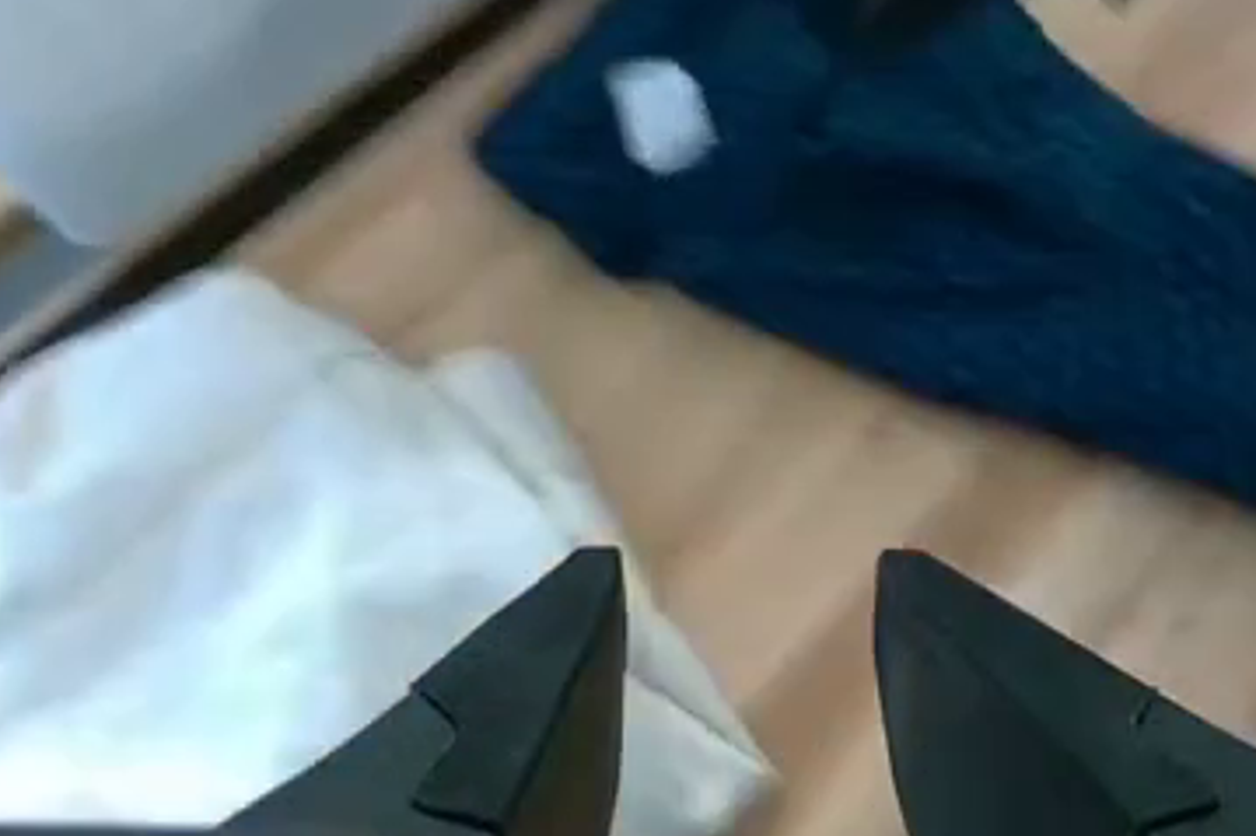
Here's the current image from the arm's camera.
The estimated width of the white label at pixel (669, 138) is 1.6 inches.
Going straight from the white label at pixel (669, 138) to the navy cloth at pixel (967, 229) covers 5.6 inches.
